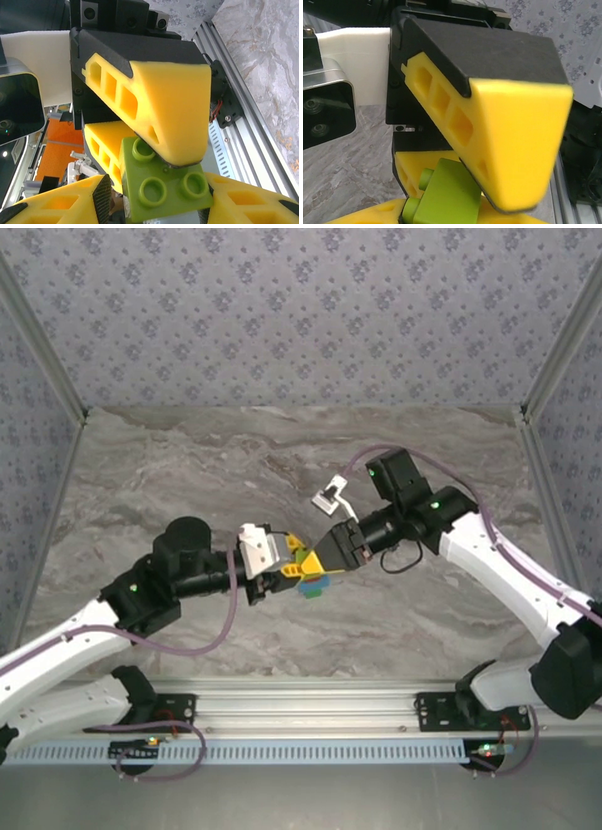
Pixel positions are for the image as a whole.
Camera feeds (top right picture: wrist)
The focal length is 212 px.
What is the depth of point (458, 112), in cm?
6.6
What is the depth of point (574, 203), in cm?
36.5
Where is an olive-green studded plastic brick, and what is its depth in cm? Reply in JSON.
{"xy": [445, 213], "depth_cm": 6.6}
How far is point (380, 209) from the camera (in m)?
0.077
